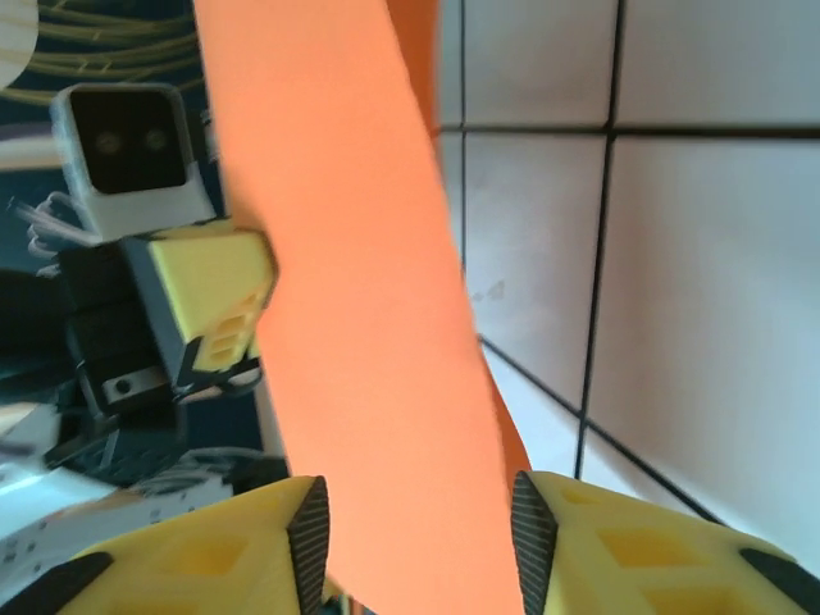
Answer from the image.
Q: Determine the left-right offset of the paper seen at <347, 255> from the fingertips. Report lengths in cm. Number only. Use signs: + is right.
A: -1.8
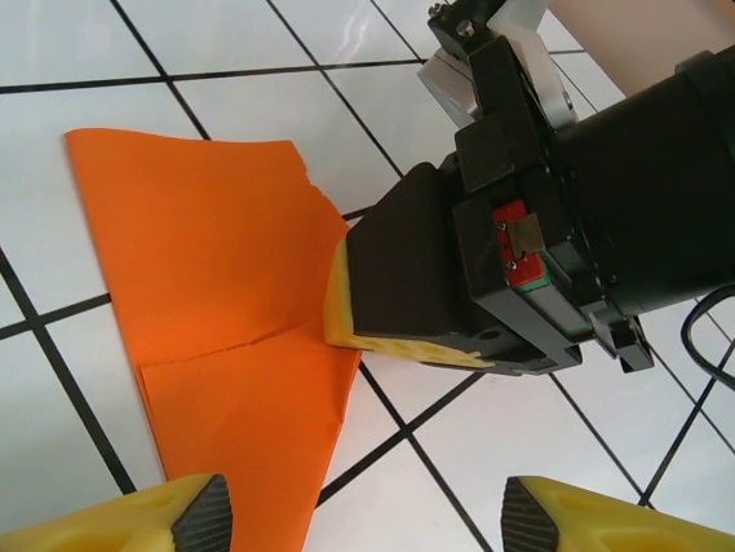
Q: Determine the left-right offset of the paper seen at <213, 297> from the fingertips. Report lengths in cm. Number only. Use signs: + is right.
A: -5.9
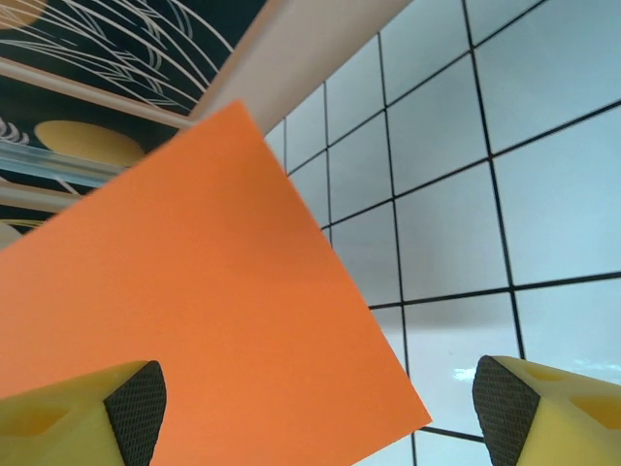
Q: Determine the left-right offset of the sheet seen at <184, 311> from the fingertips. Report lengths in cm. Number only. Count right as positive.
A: -5.7
